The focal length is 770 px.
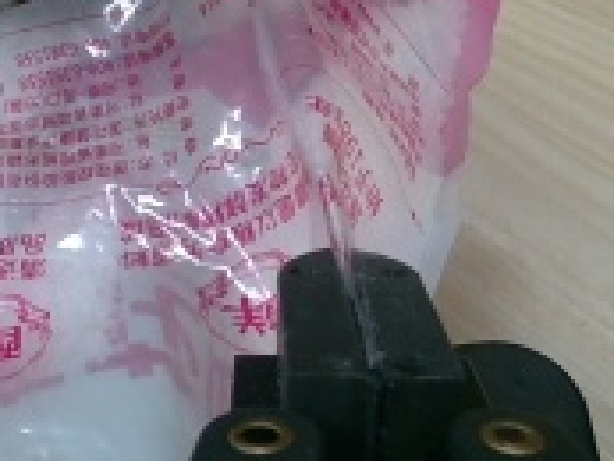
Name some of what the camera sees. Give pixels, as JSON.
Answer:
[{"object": "bag", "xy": [111, 196]}]

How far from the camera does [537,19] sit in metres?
0.308

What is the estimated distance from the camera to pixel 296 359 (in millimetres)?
81

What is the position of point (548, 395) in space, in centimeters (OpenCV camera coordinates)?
(4.3, 3.0, 13.9)

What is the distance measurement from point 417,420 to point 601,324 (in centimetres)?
17.8

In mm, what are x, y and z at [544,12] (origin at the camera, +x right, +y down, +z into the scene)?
(93, -85, 309)

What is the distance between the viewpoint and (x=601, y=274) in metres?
0.246

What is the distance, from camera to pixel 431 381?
78mm

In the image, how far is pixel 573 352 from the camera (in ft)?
0.770

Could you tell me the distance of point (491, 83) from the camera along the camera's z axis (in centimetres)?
29.6

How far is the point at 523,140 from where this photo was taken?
0.917 feet

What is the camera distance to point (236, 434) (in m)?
0.072
